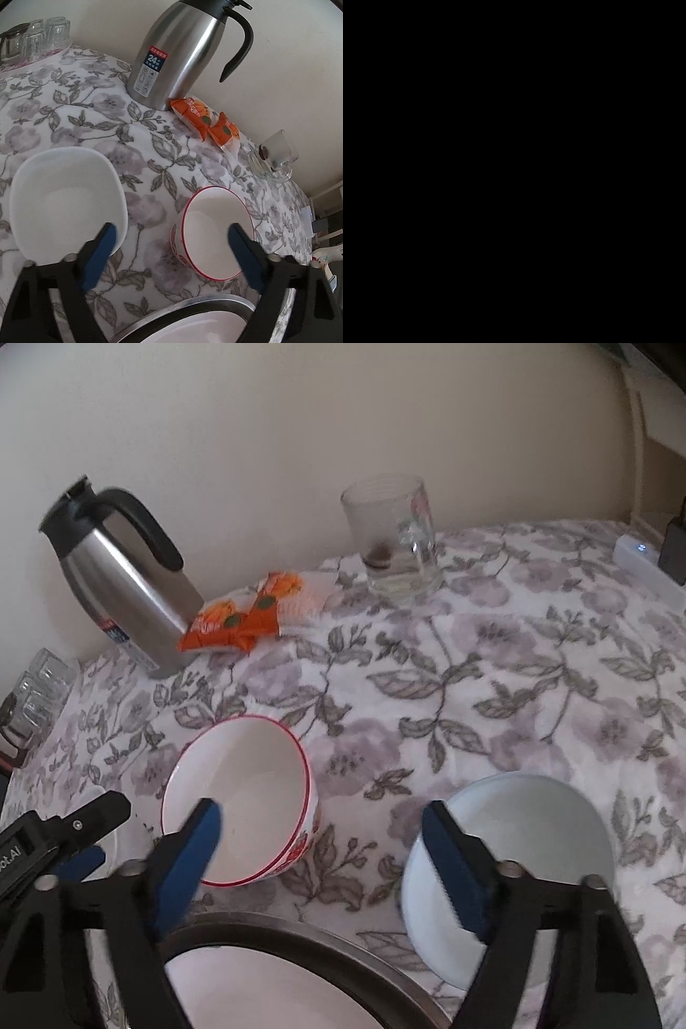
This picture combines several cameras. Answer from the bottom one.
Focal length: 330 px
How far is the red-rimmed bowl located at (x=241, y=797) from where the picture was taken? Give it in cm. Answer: 24.5
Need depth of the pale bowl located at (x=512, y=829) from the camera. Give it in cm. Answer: 15.1
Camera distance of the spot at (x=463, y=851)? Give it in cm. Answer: 7.7
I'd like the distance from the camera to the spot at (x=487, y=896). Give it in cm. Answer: 6.0
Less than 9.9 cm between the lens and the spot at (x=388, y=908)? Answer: No
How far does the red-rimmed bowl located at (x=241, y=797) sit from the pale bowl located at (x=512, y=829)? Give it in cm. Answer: 20.3
